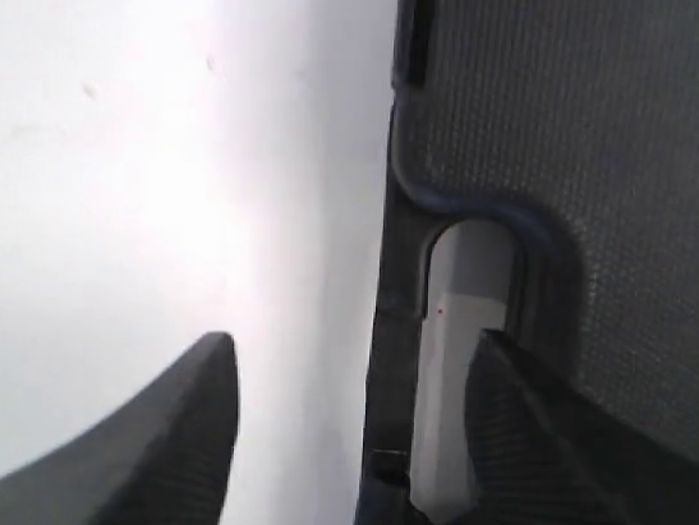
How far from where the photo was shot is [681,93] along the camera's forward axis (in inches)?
5.31

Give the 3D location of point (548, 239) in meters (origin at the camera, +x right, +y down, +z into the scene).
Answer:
(0.046, -0.005, 0.146)

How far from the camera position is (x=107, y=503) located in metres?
0.063

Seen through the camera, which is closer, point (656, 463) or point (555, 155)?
point (656, 463)

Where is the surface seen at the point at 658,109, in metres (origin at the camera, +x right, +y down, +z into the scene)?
(0.067, -0.033, 0.136)

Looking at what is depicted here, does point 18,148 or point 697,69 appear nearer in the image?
point 697,69

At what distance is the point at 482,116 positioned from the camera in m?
0.140

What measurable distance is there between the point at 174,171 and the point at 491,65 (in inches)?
4.59

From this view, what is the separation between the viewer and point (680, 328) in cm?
14.4

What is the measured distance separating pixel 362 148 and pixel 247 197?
0.138ft

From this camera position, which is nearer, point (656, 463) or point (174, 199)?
point (656, 463)

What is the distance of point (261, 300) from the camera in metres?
0.217

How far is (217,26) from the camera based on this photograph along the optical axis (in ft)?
0.651

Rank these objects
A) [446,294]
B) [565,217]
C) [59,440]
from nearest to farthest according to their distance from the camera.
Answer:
[565,217], [446,294], [59,440]

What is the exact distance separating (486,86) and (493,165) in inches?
0.69

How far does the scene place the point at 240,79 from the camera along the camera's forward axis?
20.2cm

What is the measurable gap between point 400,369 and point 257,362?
64mm

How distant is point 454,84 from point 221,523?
0.179 meters

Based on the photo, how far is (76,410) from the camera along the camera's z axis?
0.764 ft

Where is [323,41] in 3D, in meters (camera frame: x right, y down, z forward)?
(-0.008, -0.070, 0.196)

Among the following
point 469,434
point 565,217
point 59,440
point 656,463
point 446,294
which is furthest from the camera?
point 59,440

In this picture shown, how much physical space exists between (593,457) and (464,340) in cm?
13.5

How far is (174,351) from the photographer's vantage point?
0.224 meters
